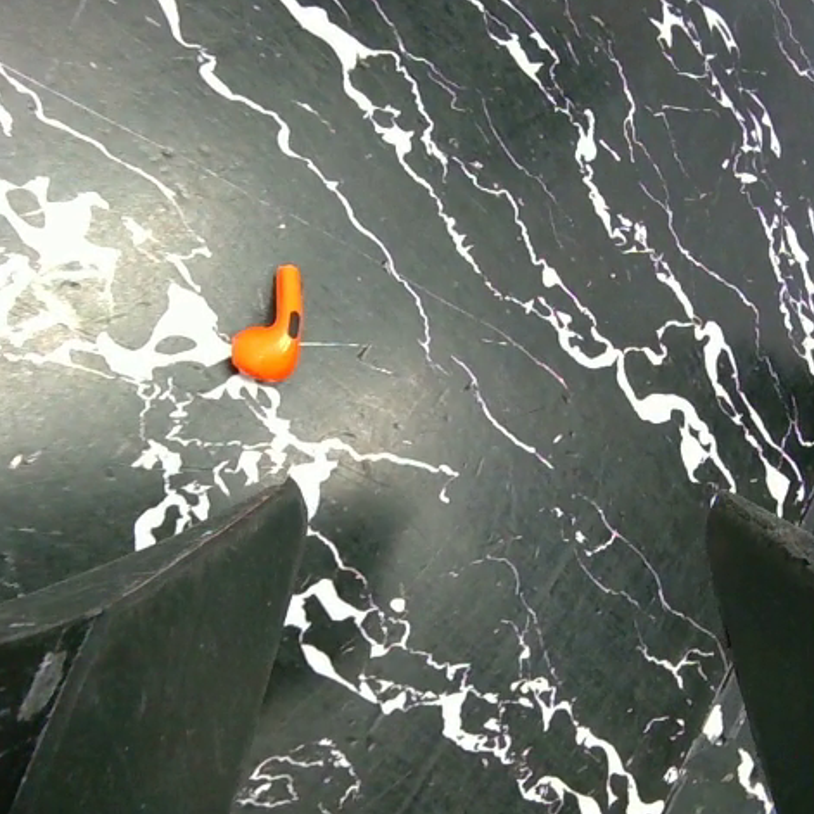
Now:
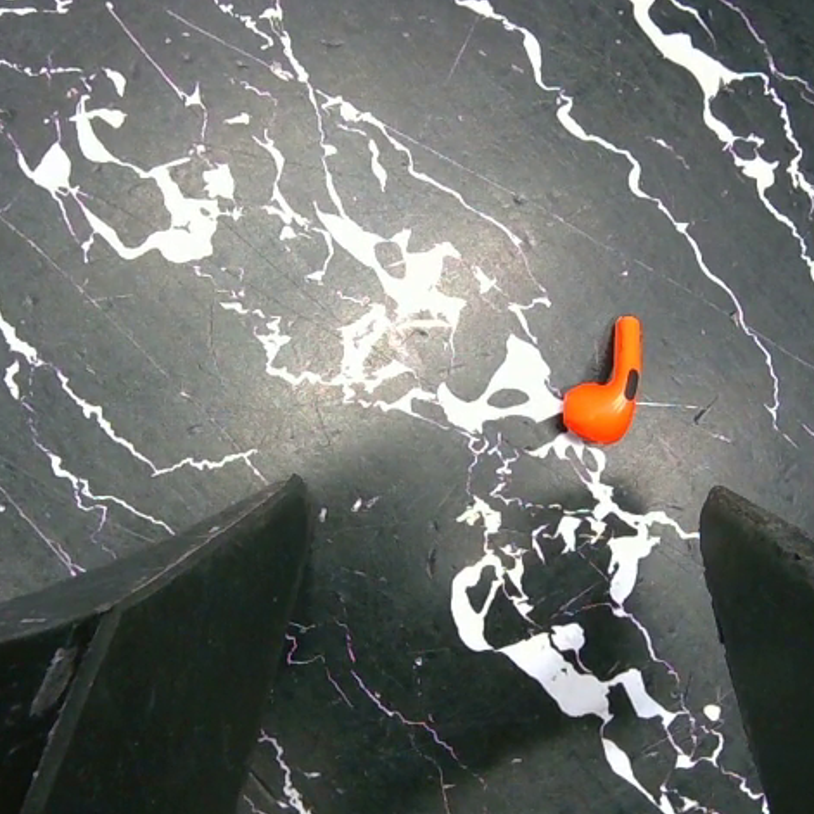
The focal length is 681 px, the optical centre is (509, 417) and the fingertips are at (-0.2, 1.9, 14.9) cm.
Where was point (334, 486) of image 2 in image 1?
out of view
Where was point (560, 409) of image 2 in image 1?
[229, 352]
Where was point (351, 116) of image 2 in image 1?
out of view
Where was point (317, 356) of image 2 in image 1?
out of view
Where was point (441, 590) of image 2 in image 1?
[123, 535]
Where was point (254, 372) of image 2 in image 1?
out of view
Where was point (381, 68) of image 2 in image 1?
out of view
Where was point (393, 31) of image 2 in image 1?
out of view
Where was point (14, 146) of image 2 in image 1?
out of view
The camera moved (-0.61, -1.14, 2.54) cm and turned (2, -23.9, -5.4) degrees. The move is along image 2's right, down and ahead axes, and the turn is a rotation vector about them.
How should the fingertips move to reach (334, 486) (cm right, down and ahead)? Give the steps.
In image 1: out of view, so can't triangulate
Depth ≈ 15.4 cm
Right of the camera = (x - centre x) × depth / focal length = (334 - 509) × 15.4 / 681 = -4.0 cm
Down from the camera = (y - centre y) × depth / focal length = (486 - 417) × 15.4 / 681 = 1.6 cm
From the fingertips = (right, down, depth) - fingertips = (-4.0, 1.6, 15.4) - (-0.2, 1.9, 14.9) = (-3.8, -0.3, 0.5) cm
Between the fingers? maybe
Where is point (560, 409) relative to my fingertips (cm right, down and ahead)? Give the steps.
In image 1: (229, 352)
Lens distortion: small
Corrected for the turn = (229, 352) rotated by (-2, 23.9, 5.4) degrees = (533, 369)
Shift in y = 369 - 409 = -40 px
Pixels from centre = 369 - 417 = -48 px
Depth = (focal length × move down - pixels from centre × move ahead) / shift = (681 × (-1.14) - (-48) × 2.54) / (-40) = (-776.34 - (-121.92)) / (-40) = -654.42 / (-40) = 16.4 cm
Right of the camera = (x - centre x) × depth / focal length = (560 - 509) × 16.4 / 681 = 1.2 cm
Down from the camera = (y - centre y) × depth / focal length = (409 - 417) × 16.4 / 681 = -0.2 cm
From the fingertips = (right, down, depth) - fingertips = (1.2, -0.2, 16.4) - (-0.2, 1.9, 14.9) = (1.4, -2.1, 1.5) cm
Between the fingers? no
